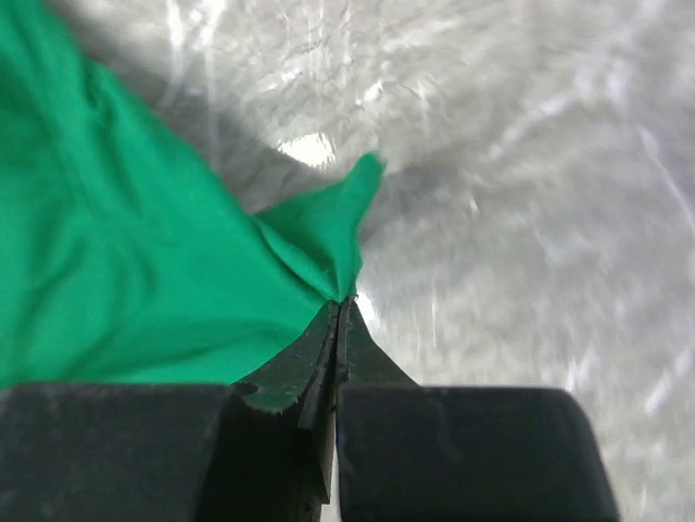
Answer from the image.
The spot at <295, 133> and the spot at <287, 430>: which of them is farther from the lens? spot at <295, 133>
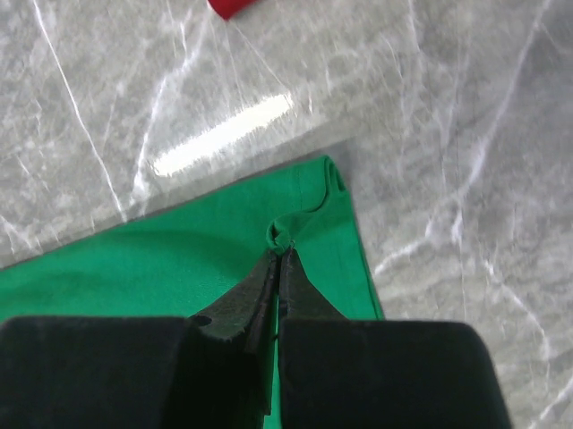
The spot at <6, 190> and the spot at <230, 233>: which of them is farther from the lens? spot at <6, 190>
